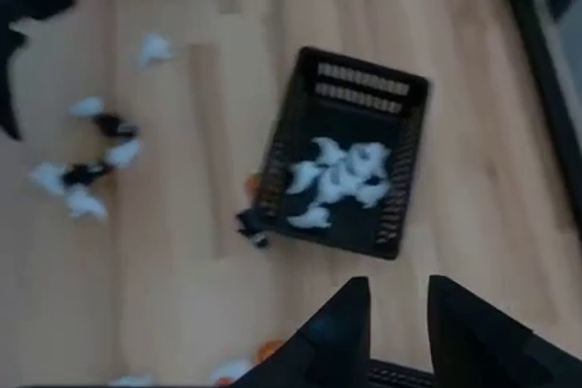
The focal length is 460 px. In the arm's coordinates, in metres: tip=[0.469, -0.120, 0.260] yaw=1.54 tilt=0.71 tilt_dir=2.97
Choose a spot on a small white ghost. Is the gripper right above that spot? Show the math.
Small white ghost: pixel (306, 171)
Going straight down, the gripper lands at: (327, 349)
Offset right in the image ≈ -0.021 m
Offset up in the image ≈ 0.141 m
Image right, in the arm's axes = (cos(yaw), sin(yaw)) = (cos(1.54), sin(1.54)) = (0.031, 1.000)
Image up, in the arm's axes = (-sin(yaw), cos(yaw)) = (-1.000, 0.031)
Move = offset right * image right + offset up * image up = -0.021 * (0.031, 1.000) + 0.141 * (-1.000, 0.031) = (-0.142, -0.017) m
Target = tip + move = (0.469, -0.120) + (-0.142, -0.017) = (0.327, -0.137) m
Length of the move = sqrt((-0.142)^2 + (-0.017)^2) = 0.143 m
Lined up (within 0.02 m)? 0.143 >= 0.02, so no
